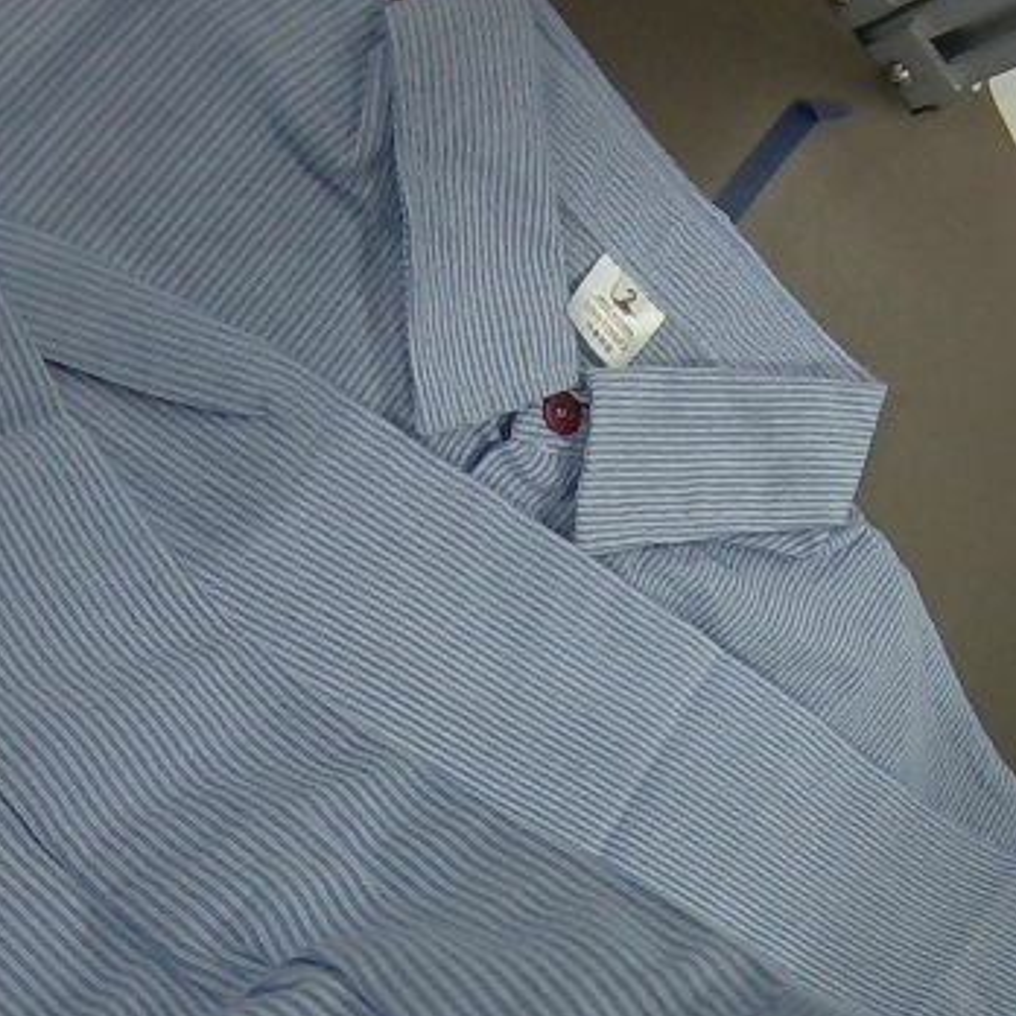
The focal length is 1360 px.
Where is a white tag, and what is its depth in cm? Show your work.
Position in the image: (614, 310)
Edge pixels: (581, 283), (643, 345)
Size in pixels = √((643 - 581)² + (345 - 283)²) = 88 px
True size ≈ 2.5 cm
Depth = focal length · true size / size in pixels = 1360 · 2.5 / 88 = 38.6 cm
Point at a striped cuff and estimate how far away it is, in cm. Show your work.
Position in the image: (696, 453)
Edge pixels: (729, 372), (729, 532)
Size in pixels = 532 - 372 = 160 px
True size ≈ 4.7 cm
Depth = focal length · true size / size in pixels = 1360 · 4.7 / 160 = 40.0 cm
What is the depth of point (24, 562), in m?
0.306
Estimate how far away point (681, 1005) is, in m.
0.218
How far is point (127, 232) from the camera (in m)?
0.318
